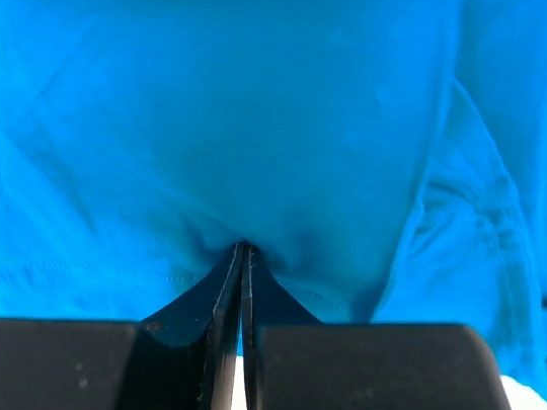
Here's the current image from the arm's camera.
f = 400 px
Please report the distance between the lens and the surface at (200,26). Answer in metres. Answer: 0.120 metres.
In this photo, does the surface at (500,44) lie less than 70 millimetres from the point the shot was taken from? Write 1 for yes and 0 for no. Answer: 0
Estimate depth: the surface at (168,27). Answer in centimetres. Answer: 12.0 centimetres.
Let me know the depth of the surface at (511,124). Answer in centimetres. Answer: 12.2 centimetres.
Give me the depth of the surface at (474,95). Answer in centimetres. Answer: 12.2 centimetres.
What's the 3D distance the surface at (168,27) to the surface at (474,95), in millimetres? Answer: 95 millimetres.
